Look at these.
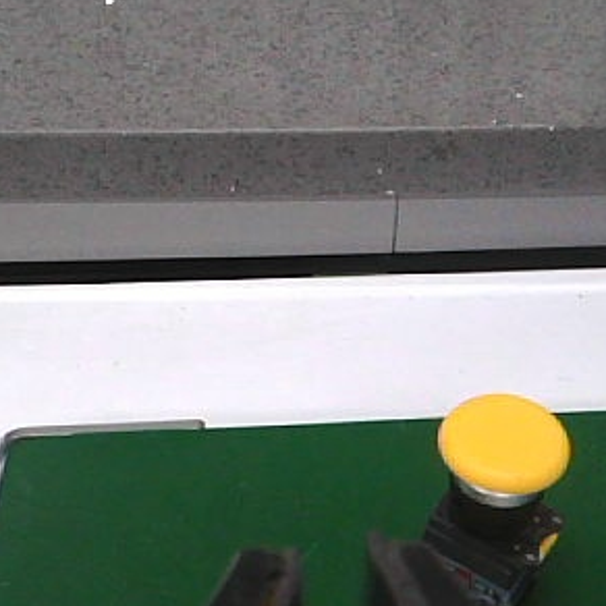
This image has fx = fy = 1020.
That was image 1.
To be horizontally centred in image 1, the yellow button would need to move left.
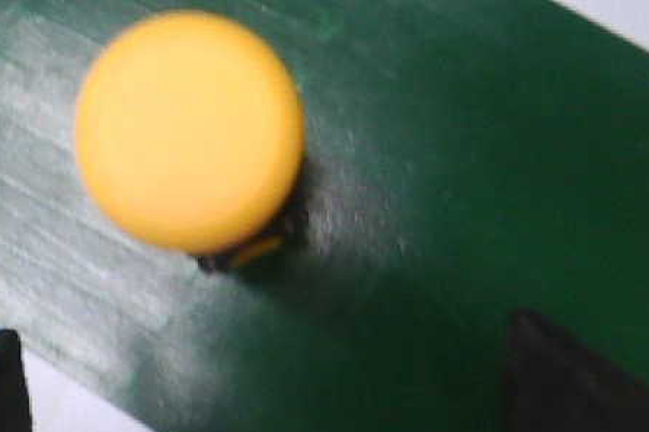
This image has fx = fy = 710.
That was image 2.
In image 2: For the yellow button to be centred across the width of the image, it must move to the right.
